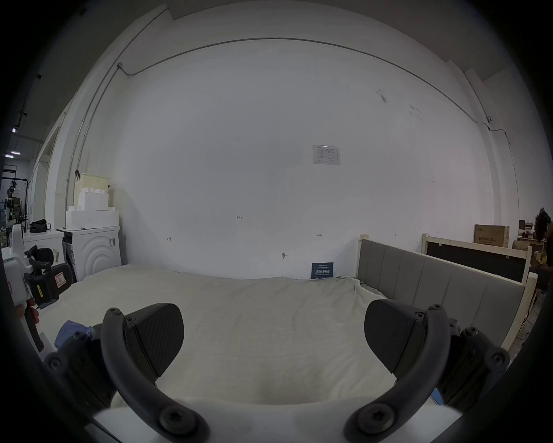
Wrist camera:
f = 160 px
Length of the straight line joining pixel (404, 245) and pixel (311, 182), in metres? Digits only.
1.07

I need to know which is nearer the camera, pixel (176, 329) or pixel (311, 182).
pixel (176, 329)

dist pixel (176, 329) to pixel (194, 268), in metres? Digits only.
1.34

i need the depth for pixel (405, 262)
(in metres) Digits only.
0.60

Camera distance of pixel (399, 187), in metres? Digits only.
1.21

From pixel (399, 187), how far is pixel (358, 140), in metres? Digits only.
0.57

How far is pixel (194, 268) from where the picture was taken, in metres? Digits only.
1.21

